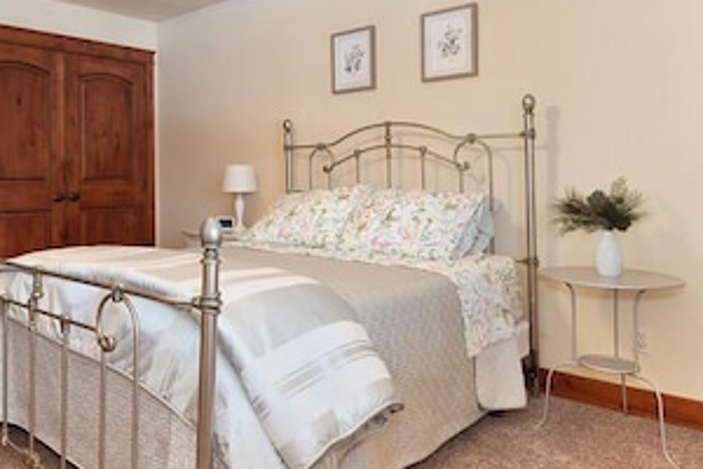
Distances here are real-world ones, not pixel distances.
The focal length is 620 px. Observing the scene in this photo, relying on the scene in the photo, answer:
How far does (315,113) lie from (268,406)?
9.57 feet

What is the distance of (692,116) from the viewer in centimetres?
304

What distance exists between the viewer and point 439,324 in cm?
260

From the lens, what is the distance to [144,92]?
16.4 ft

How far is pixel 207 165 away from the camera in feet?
15.8

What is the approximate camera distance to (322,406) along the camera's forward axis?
1.61m

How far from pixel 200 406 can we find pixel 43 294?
3.25ft

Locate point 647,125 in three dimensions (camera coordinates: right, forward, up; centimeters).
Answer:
(129, 313, 52)

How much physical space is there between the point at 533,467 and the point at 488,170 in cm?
157

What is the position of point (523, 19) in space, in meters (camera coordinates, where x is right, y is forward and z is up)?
(0.85, 3.38, 1.13)

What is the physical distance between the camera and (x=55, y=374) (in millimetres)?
2152

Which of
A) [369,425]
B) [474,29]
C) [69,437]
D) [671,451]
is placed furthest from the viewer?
[474,29]

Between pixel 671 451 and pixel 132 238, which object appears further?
pixel 132 238

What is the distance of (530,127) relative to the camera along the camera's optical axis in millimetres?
3417

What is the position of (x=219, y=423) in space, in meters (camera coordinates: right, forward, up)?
(-0.34, 1.54, -0.46)

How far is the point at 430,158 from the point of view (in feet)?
12.4

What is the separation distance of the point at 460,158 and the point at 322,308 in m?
2.06

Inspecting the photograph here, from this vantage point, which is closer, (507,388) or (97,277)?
(97,277)

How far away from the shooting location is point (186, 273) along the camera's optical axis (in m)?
1.90

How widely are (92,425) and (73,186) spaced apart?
3037 millimetres

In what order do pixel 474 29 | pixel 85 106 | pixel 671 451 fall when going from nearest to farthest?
pixel 671 451
pixel 474 29
pixel 85 106

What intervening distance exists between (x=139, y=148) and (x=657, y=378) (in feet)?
12.7

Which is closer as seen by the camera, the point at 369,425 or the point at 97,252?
the point at 369,425
